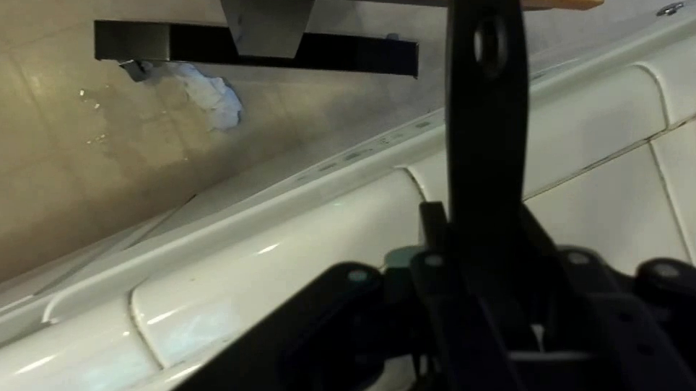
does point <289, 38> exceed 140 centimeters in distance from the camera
No.
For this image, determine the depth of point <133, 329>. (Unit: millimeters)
267 millimeters.
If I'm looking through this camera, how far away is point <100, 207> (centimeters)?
116.1 centimeters.
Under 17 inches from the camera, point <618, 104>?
Yes.
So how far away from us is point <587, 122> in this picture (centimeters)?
29.1 centimeters.
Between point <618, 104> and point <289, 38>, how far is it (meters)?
0.571 meters.
